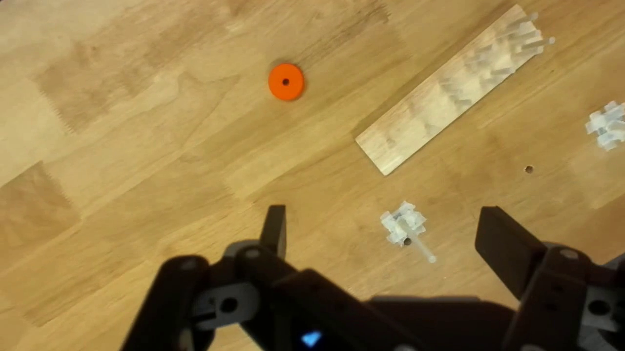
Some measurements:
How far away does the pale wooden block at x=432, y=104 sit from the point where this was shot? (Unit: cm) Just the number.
37.9
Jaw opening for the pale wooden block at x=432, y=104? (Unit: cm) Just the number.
5.4
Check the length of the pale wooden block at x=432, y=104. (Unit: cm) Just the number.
21.3
